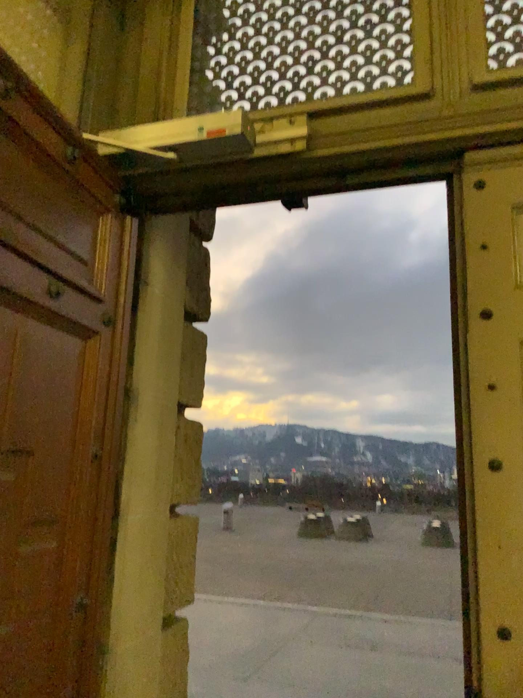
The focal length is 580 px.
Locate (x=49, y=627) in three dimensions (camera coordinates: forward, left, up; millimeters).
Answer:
(1887, 689, -929)

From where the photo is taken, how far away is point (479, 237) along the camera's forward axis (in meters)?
2.12

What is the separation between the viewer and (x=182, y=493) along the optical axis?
2.98 m

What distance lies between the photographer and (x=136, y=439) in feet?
8.20

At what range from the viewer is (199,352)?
10.8ft

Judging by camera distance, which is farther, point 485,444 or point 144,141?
point 144,141

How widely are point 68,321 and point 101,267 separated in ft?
1.13

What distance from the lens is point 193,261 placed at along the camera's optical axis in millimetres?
3227

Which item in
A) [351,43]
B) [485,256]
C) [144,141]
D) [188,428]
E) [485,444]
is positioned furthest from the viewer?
[188,428]

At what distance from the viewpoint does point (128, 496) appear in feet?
7.95

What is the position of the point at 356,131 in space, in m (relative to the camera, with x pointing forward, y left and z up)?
(2.31, -0.38, 0.84)

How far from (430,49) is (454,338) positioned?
1.21 m

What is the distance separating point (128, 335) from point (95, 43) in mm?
1431

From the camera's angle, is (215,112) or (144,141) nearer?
(144,141)

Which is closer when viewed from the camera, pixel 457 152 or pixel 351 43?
pixel 457 152

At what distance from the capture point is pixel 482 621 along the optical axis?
6.08ft

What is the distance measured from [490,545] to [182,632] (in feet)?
5.83

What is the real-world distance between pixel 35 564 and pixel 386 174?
1.87 meters

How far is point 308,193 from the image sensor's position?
248cm

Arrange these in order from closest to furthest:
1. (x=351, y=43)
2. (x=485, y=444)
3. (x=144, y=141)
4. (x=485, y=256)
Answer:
1. (x=485, y=444)
2. (x=485, y=256)
3. (x=144, y=141)
4. (x=351, y=43)

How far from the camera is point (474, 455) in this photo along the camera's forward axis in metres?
1.97

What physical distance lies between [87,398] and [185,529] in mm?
1163

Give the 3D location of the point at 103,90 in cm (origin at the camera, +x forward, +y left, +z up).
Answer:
(265, 72, 115)
